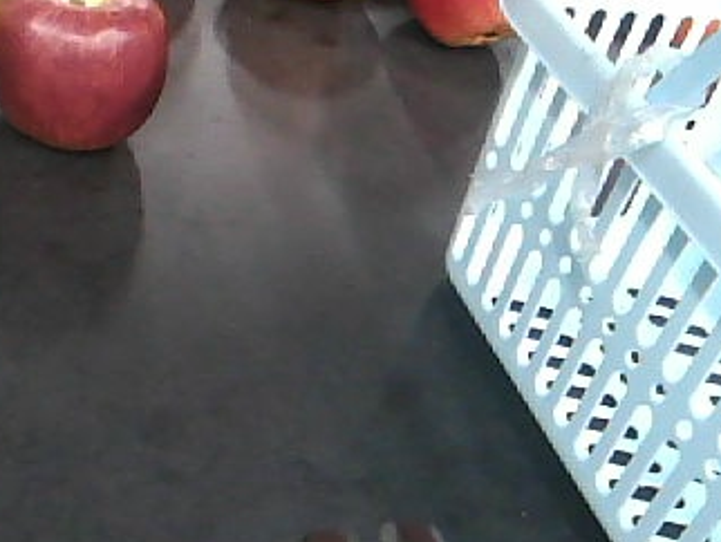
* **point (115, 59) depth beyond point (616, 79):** 11.8 centimetres
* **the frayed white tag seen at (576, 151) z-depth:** 35.6 centimetres
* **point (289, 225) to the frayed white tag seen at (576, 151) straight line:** 19.6 centimetres
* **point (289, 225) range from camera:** 52.3 centimetres
